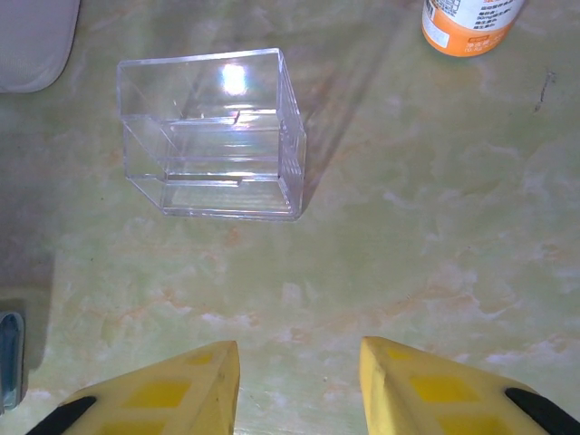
the orange bottle horizontal side vs hand	Right.
gripper-frame up/down to the orange bottle	8.9 centimeters up.
TCP to the orange bottle along tool axis	14.5 centimeters.
